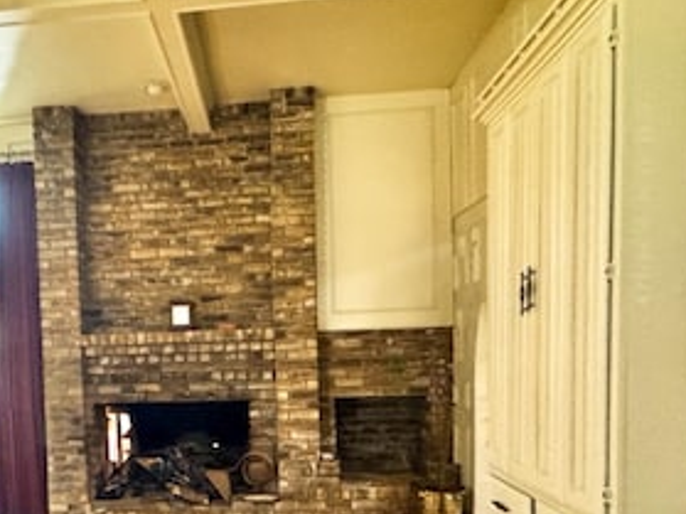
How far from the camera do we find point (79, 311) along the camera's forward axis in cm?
515

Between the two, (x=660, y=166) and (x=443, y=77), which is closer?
(x=660, y=166)

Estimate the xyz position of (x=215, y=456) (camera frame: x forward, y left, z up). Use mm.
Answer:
(5254, 1089, -1694)

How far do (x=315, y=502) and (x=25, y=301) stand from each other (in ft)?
9.80

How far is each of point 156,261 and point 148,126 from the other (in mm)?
1121

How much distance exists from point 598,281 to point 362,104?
3.94 m

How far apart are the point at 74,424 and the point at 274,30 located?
328 centimetres

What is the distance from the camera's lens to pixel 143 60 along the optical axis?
15.2ft

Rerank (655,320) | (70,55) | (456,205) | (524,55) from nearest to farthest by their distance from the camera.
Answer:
(655,320), (524,55), (70,55), (456,205)

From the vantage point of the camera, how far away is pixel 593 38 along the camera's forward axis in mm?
2050

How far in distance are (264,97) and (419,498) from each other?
335 cm

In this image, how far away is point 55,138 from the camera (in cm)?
527

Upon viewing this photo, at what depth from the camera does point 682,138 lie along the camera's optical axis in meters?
1.92

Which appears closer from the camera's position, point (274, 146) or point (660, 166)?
point (660, 166)

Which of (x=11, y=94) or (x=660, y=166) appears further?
(x=11, y=94)

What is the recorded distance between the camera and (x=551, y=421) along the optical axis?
2.16m

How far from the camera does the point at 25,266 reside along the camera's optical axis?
17.3 ft

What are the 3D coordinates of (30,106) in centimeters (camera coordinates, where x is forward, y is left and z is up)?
(528, 259, 122)

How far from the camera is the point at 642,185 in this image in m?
1.90

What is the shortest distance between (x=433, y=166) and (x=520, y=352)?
3288 mm

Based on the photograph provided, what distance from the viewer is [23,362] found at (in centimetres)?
516

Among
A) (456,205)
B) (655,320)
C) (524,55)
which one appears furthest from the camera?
(456,205)

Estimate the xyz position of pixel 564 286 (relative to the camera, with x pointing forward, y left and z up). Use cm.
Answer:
(213, -63, -11)
